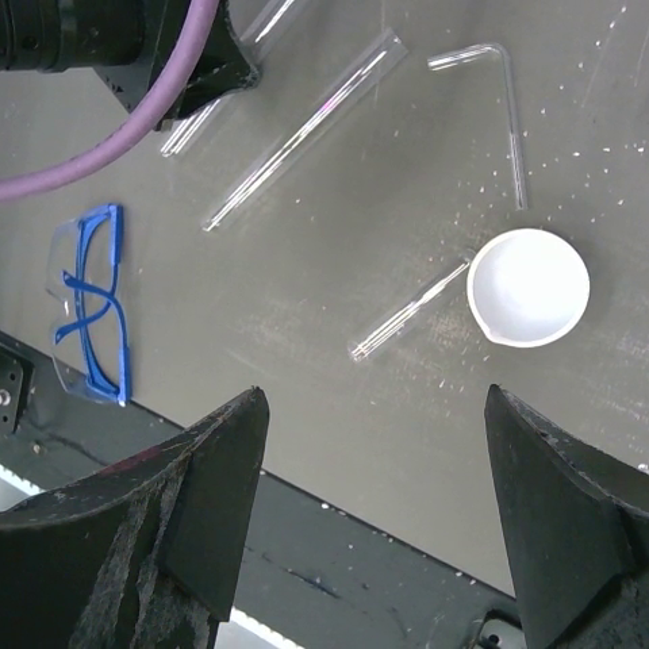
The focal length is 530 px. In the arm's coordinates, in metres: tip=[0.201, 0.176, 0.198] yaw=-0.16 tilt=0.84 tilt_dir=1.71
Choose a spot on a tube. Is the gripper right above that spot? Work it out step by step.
Tube: pixel (384, 53)
Going straight down, the gripper lands at: (475, 337)
Offset right in the image ≈ -0.057 m
Offset up in the image ≈ 0.174 m
Image right, in the arm's axes = (cos(yaw), sin(yaw)) = (cos(-0.16), sin(-0.16)) = (0.987, -0.159)
Image up, in the arm's axes = (-sin(yaw), cos(yaw)) = (0.159, 0.987)
Move = offset right × image right + offset up × image up = -0.057 × (0.987, -0.159) + 0.174 × (0.159, 0.987) = (-0.029, 0.181) m
Goal = tip + move = (0.201, 0.176) + (-0.029, 0.181) = (0.172, 0.357) m
Length of the move = √((-0.029)² + 0.181²) = 0.183 m
Lined up (within 0.02 m)? 0.183 ≥ 0.02, so no
